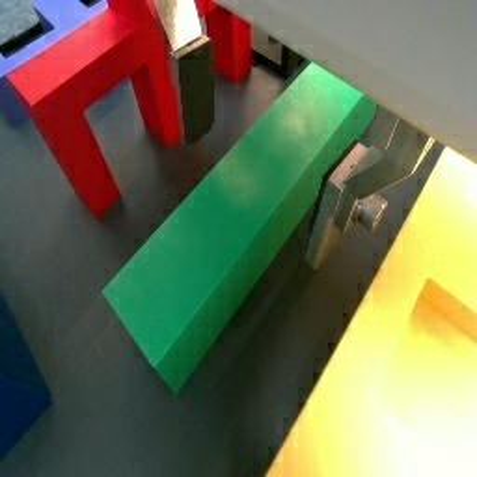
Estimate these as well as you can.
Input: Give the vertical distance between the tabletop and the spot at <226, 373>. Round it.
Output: It's 0 inches up.
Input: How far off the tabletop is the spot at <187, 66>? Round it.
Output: It's 3 inches up.
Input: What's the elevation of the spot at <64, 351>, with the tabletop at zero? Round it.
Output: Its height is 0 inches.
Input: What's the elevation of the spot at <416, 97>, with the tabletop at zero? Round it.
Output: It's 4 inches up.
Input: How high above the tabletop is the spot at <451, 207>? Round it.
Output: Its height is 2 inches.
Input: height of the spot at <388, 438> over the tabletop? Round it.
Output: It's 2 inches up.
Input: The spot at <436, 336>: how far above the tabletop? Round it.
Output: It's 2 inches up.
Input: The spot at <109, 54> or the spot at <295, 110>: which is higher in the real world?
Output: It's the spot at <109, 54>.
